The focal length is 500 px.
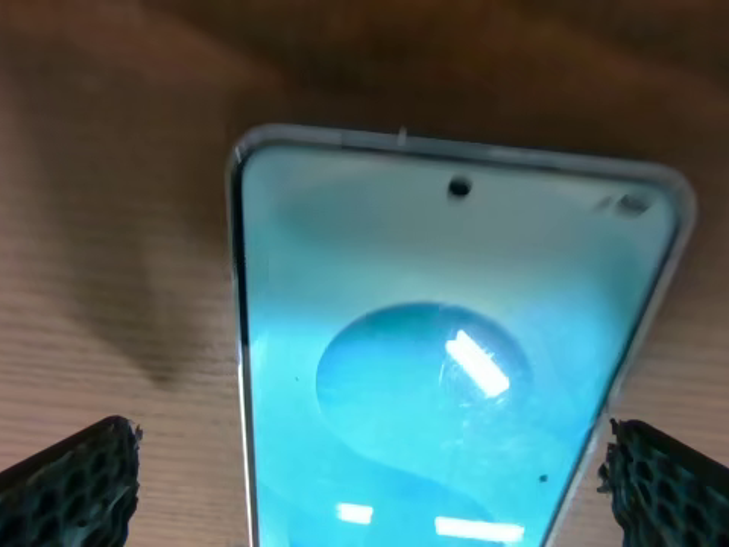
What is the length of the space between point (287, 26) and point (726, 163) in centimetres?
7.1

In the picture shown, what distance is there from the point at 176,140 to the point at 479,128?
0.05 meters

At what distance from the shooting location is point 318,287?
0.09 meters

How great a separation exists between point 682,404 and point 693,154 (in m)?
0.05

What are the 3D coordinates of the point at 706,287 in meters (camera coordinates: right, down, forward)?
(0.062, 0.003, 0.087)

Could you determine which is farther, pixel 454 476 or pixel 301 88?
pixel 454 476

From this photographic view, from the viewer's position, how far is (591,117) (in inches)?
2.94

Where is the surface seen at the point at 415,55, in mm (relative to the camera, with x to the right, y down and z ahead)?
(7, -32, 72)

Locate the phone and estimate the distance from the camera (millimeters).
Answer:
(450, 365), 95 millimeters

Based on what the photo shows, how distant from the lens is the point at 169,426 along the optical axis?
0.370 feet

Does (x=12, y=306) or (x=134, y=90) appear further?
(x=12, y=306)

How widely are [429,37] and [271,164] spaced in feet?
0.10

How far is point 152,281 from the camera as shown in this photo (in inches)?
3.70

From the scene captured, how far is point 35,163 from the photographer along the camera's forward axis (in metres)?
0.08

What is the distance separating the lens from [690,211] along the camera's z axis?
0.265 ft

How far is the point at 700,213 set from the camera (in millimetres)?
81

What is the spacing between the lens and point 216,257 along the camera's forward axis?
91 mm

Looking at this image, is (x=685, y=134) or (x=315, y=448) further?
(x=315, y=448)
